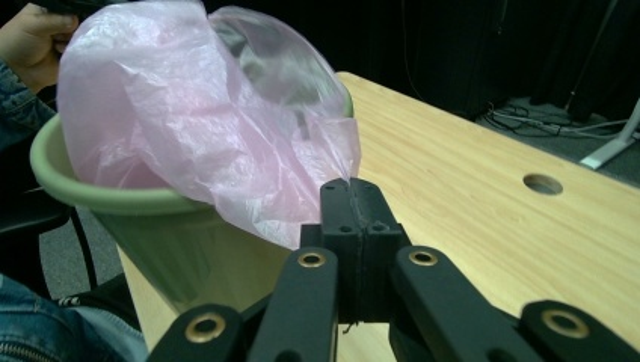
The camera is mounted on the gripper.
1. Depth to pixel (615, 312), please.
~30.9 centimetres
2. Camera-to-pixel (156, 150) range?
~14.3 centimetres
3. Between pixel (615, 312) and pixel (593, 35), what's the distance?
~207.0 centimetres
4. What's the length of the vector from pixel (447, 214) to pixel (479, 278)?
~9.8 centimetres
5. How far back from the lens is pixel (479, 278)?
~34.5 centimetres
